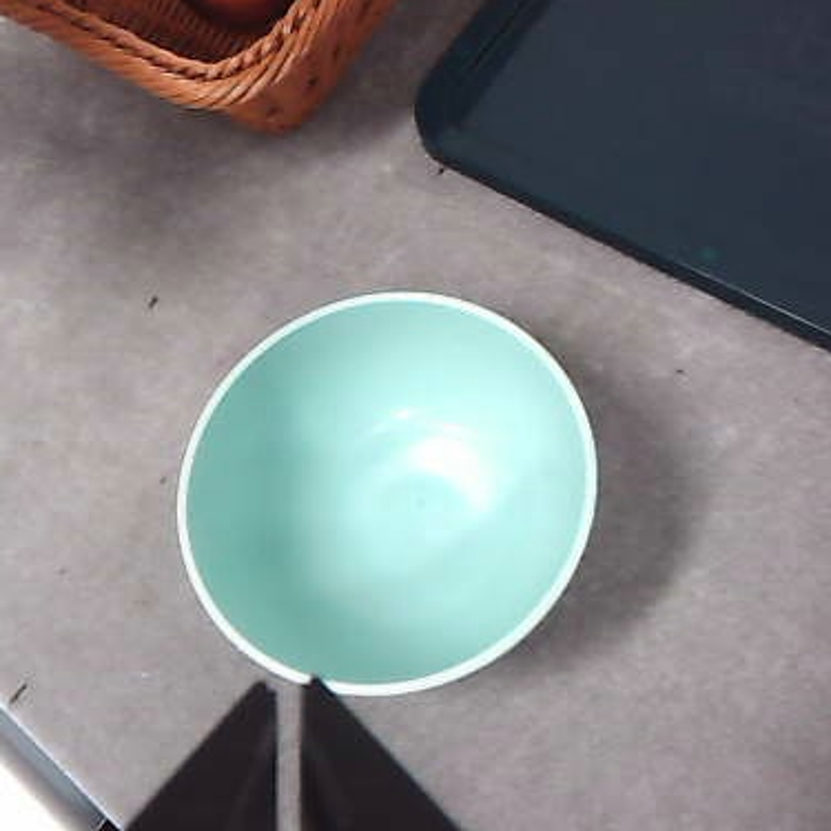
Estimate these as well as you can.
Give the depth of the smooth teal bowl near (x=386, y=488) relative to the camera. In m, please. Approx. 0.337 m.
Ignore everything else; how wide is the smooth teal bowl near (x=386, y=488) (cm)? Approx. 12.1 cm.
